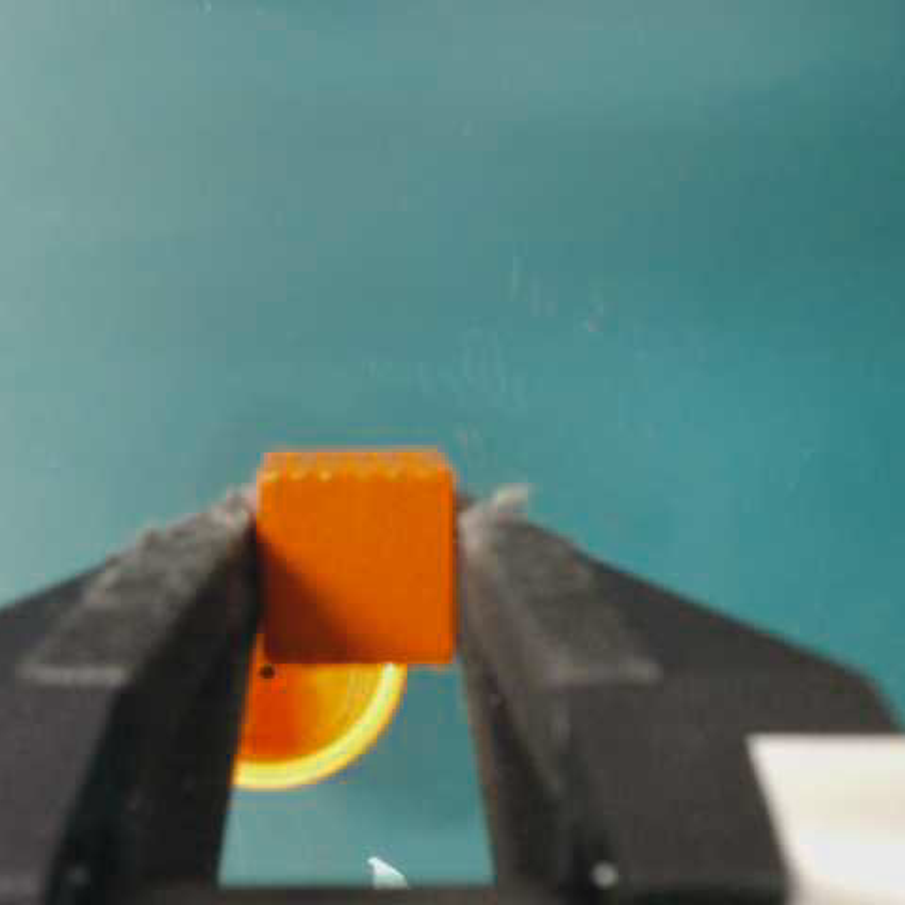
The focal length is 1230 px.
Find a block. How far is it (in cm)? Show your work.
Pixel: (355, 555)
Opposite edges: (356, 451), (356, 662)
Size in the image = 662 - 451 = 211 px
True size ≈ 2.4 cm
Depth = focal length × true size / size in the image = 1230 × 2.4 / 211 = 14.0 cm
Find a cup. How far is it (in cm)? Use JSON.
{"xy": [321, 713], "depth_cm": 28.2}
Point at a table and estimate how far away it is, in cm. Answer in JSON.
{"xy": [679, 227], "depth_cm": 34.8}
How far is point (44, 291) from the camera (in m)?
0.328
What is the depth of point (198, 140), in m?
0.341
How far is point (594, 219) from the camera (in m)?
0.346
